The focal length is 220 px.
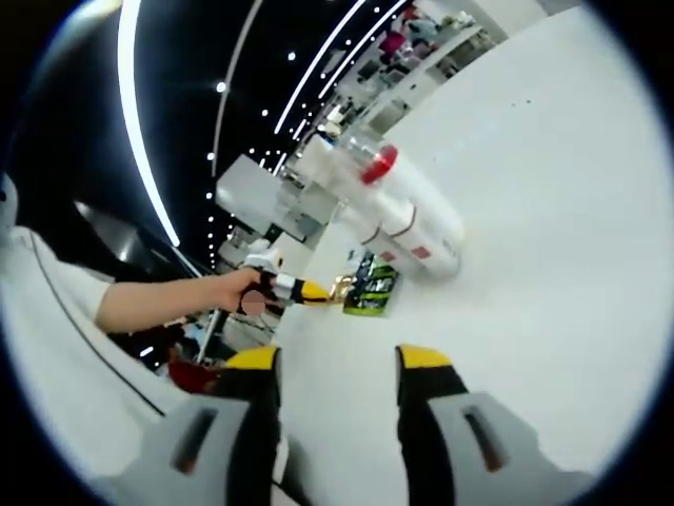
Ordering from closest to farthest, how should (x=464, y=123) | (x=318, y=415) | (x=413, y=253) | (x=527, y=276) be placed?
(x=527, y=276) → (x=413, y=253) → (x=318, y=415) → (x=464, y=123)

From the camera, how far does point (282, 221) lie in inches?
168.97

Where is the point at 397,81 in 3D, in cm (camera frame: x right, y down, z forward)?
(100.9, -288.5, 286.7)

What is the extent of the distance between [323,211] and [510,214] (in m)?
3.748

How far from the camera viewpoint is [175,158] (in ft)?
8.136

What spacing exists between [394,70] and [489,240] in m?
4.022

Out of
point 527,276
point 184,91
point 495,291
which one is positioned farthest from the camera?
point 184,91

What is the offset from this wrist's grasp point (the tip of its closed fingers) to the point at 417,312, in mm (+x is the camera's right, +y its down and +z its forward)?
(71, 10, 86)

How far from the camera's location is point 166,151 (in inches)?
85.70

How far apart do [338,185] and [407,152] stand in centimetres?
39.7

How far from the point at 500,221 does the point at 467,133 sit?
235mm

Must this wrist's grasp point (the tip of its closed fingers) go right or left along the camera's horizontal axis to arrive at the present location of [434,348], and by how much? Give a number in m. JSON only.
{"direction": "right", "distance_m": 0.073}

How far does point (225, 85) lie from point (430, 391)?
3.341 m

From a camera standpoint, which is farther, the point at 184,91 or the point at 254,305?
the point at 184,91

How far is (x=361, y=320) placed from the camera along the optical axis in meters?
0.290

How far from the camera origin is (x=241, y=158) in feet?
13.932

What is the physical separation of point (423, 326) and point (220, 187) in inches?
187.76

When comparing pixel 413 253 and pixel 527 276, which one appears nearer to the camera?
pixel 527 276

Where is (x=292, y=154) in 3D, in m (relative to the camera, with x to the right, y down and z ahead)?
(-1.131, -2.338, 4.953)

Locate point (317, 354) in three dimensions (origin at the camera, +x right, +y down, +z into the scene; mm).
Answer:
(-34, 171, 331)

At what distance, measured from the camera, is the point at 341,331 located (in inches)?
12.44

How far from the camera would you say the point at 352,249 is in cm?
46.5

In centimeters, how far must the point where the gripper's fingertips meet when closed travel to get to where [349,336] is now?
17.7

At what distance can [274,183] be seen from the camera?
14.396ft

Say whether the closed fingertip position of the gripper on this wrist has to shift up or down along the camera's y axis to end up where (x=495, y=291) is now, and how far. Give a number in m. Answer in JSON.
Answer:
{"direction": "up", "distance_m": 0.021}

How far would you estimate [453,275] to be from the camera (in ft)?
0.650

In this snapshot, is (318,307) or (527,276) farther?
(318,307)
